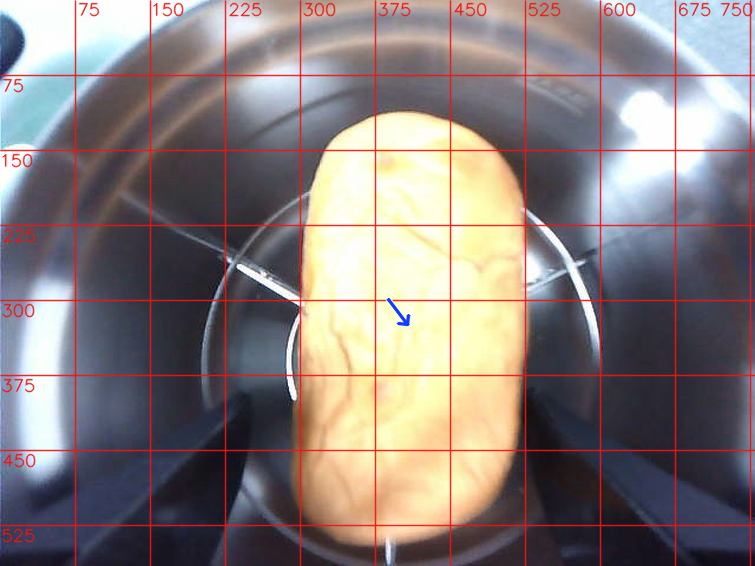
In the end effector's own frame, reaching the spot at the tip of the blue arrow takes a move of 0 cm to the right, 3 cm up and 1 cm back.
